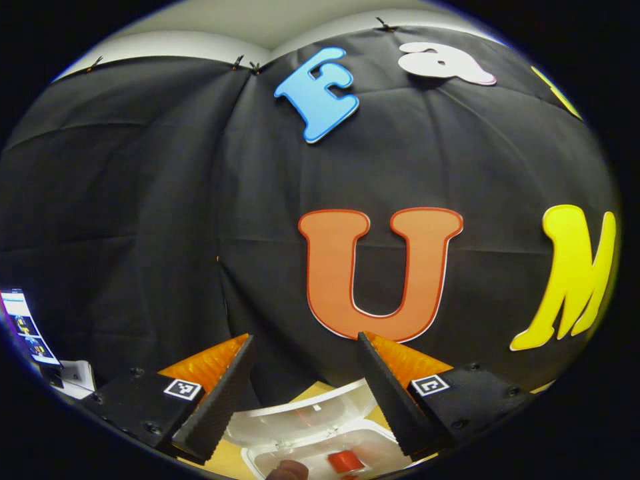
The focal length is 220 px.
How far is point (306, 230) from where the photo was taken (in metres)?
0.425

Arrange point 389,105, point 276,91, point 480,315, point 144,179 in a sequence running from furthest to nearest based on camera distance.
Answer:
point 276,91 → point 144,179 → point 389,105 → point 480,315

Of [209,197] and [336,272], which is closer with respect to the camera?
[336,272]

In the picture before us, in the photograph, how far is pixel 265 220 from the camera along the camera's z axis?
475 millimetres

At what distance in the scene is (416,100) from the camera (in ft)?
1.019

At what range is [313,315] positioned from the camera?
0.417m

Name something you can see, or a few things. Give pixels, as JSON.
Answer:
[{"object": "red pop can", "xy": [346, 461]}, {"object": "small white plastic desktop bin", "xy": [317, 453]}]

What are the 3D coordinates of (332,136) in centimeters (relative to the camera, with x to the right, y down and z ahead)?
(2.9, -25.2, 40.9)

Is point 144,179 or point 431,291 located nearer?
point 431,291

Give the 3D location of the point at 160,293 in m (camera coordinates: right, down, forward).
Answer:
(-0.439, 0.166, 0.451)

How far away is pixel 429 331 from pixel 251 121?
0.724 meters

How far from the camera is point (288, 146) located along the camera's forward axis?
1.521 feet

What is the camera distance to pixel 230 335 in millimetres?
554

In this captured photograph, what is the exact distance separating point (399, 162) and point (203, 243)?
0.526m

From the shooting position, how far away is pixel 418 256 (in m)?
0.320

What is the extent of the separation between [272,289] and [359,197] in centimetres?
29.6

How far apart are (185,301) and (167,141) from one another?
1.758ft

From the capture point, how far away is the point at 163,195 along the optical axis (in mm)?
456
